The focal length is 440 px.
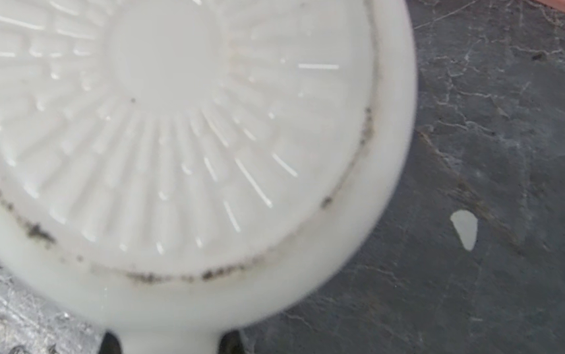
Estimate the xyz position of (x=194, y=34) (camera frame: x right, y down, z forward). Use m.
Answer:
(-0.015, -0.023, 0.075)

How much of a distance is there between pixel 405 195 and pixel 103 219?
0.413ft

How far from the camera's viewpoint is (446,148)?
178mm

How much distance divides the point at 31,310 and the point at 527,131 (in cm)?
18.3

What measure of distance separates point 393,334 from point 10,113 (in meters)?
0.143

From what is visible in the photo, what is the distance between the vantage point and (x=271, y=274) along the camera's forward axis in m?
0.074

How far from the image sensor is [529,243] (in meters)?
0.182

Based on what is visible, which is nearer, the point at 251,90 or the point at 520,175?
the point at 251,90

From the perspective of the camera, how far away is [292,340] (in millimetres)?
165

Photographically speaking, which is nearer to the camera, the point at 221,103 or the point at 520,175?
the point at 221,103

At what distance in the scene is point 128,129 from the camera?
7.2 centimetres

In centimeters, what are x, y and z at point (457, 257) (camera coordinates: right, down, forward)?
(5.6, 2.3, 17.7)

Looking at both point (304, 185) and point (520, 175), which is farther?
point (520, 175)

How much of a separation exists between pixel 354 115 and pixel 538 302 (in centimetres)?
13.4

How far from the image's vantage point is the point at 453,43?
0.179 metres

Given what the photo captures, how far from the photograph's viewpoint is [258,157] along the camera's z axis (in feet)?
0.246

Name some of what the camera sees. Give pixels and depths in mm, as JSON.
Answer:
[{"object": "white mug", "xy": [169, 64], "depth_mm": 74}]

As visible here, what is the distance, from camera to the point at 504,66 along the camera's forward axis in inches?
7.20
